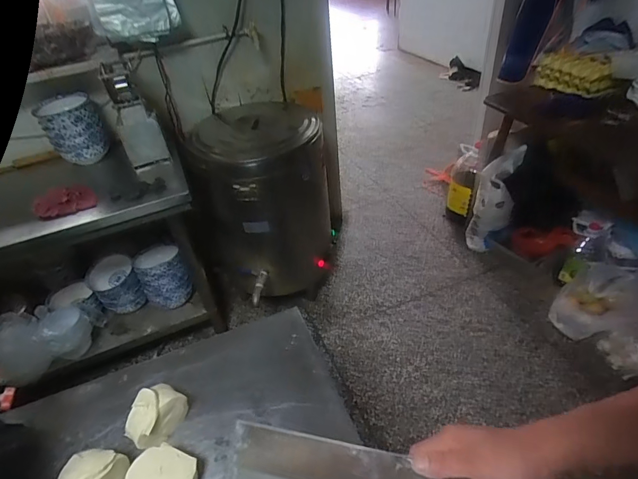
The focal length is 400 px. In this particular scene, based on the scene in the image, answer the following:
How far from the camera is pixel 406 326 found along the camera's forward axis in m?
1.874

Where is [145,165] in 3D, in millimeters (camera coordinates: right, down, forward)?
(-655, -280, 1501)

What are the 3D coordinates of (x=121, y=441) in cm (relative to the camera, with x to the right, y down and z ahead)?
(-33.6, 34.3, 67.4)

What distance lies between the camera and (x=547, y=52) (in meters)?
2.062

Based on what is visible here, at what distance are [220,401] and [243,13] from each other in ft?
4.941

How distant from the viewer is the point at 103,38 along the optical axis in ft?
4.897

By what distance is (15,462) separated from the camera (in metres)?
0.660

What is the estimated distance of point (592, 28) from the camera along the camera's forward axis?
207.7 centimetres

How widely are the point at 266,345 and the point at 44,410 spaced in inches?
16.23

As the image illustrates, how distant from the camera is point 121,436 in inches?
26.85

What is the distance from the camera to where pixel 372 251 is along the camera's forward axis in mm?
2366

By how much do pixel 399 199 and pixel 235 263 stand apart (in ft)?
4.801

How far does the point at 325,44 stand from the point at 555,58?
3.893ft

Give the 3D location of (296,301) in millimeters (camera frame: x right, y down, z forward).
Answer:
(-111, 312, 2005)

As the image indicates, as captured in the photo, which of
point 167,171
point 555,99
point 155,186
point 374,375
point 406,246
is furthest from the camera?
point 406,246

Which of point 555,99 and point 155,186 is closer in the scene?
point 155,186

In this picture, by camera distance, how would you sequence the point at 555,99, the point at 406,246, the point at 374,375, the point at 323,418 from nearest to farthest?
the point at 323,418 → the point at 374,375 → the point at 555,99 → the point at 406,246

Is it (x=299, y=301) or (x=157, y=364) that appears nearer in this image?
(x=157, y=364)

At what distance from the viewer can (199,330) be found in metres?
1.948

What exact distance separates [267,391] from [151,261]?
3.877 feet

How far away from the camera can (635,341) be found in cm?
167.3

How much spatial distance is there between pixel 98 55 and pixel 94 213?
2.246ft

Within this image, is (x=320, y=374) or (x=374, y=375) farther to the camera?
(x=374, y=375)
